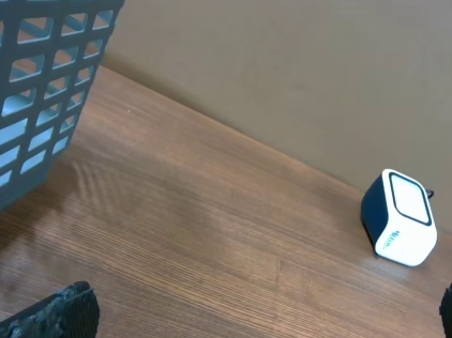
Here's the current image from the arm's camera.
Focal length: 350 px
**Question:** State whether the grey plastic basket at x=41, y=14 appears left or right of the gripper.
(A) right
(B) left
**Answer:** B

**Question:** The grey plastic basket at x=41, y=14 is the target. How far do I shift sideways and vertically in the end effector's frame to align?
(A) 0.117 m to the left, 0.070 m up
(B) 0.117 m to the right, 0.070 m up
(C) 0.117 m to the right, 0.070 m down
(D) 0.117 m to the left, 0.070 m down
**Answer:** A

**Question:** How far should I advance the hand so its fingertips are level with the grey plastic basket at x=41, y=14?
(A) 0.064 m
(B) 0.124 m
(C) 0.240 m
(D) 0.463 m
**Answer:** B

